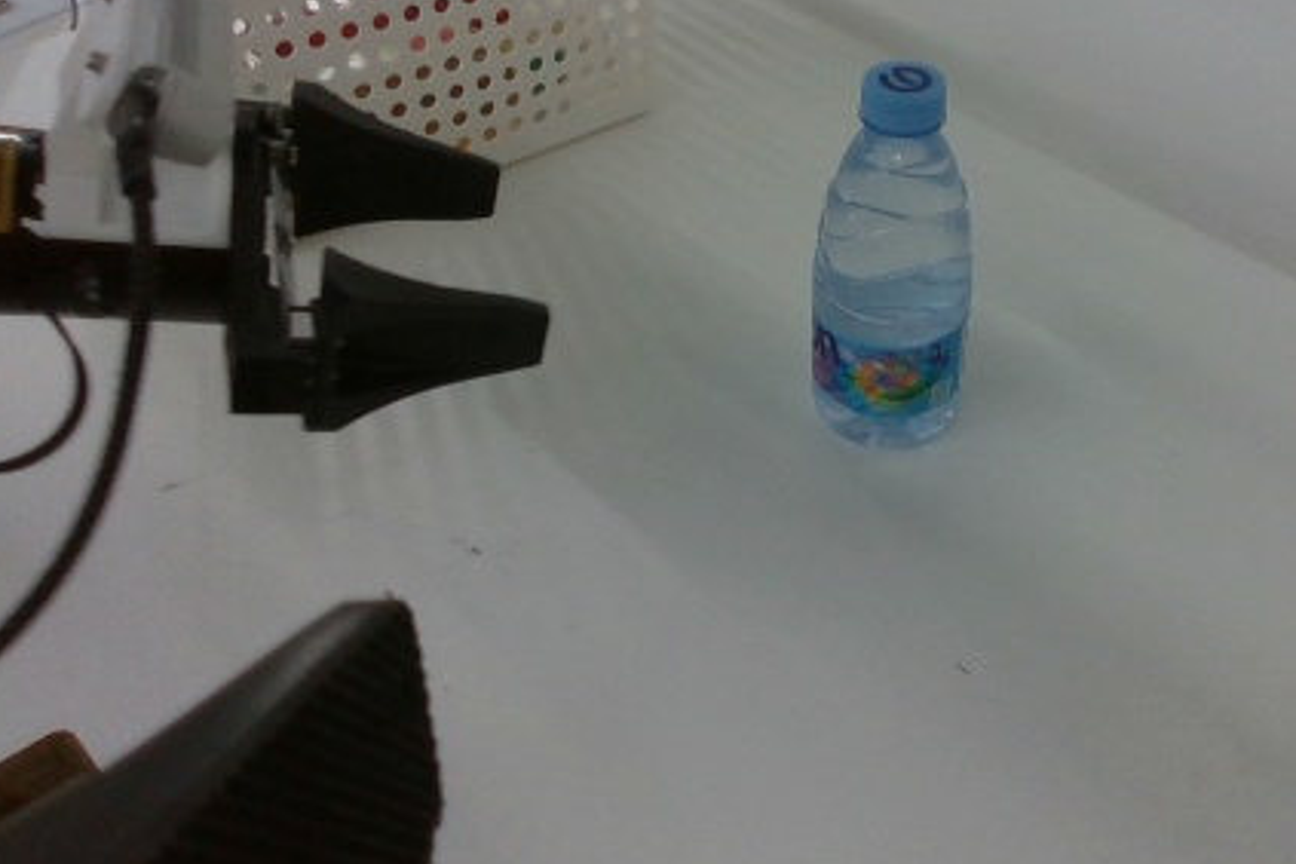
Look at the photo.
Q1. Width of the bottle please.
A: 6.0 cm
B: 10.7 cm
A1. A

